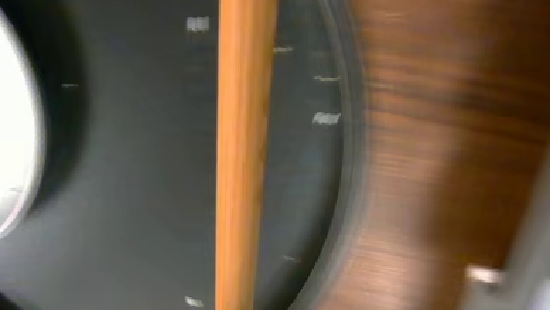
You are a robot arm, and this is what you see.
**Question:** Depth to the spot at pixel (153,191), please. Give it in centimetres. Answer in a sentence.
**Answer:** The range from the camera to the spot at pixel (153,191) is 26.1 cm.

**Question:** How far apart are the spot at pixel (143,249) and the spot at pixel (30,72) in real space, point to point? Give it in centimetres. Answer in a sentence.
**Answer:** From the spot at pixel (143,249) to the spot at pixel (30,72) it is 12.0 cm.

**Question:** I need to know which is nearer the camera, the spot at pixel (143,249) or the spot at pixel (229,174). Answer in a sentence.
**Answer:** Between the spot at pixel (143,249) and the spot at pixel (229,174), the one that comes first in depth is the spot at pixel (229,174).

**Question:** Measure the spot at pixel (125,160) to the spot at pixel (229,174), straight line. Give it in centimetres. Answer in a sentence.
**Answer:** The spot at pixel (125,160) and the spot at pixel (229,174) are 20.2 cm apart.

